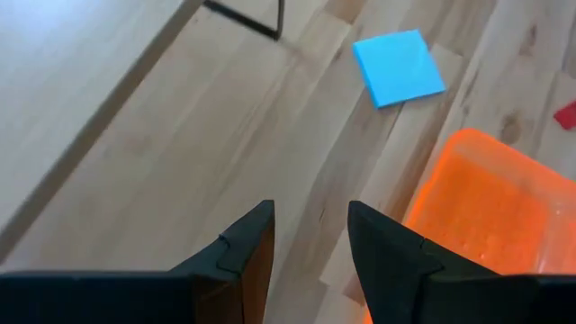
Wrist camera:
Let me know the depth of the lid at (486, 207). 10.6 inches
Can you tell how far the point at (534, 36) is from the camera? 13.0 inches
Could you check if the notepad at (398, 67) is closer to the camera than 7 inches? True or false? false
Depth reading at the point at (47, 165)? 4.2 inches
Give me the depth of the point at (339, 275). 9.7 inches
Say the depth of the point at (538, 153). 11.5 inches
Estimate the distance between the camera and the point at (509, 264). 10.1 inches
